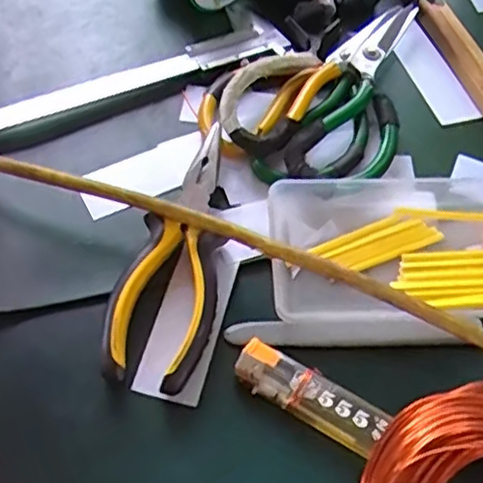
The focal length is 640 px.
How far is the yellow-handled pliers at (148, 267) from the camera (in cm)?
34.5
